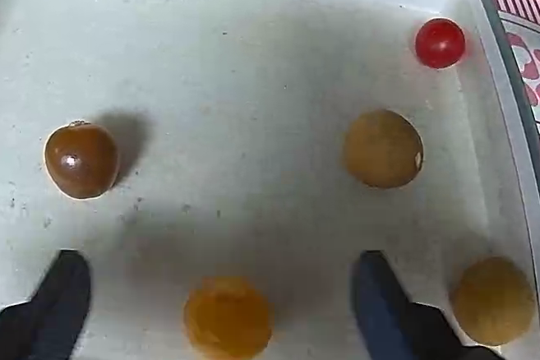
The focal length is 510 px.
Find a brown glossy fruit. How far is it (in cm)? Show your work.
Position in the image: (82, 159)
Opposite edges: (81, 122), (81, 199)
Apparent span = 199 − 122 = 77 px
True span ≈ 2.2 cm
Depth = focal length × true span / apparent span = 510 × 2.2 / 77 = 14.6 cm
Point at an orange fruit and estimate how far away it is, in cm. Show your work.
Position in the image: (228, 320)
Opposite edges: (183, 322), (274, 322)
Apparent span = 274 − 183 = 91 px
True span ≈ 2.3 cm
Depth = focal length × true span / apparent span = 510 × 2.3 / 91 = 12.9 cm
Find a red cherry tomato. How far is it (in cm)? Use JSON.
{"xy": [440, 43], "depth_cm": 18.9}
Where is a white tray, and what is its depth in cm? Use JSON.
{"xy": [505, 75], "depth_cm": 16.2}
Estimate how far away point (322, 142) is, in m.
0.171
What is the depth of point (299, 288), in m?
0.142
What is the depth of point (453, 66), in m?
0.197
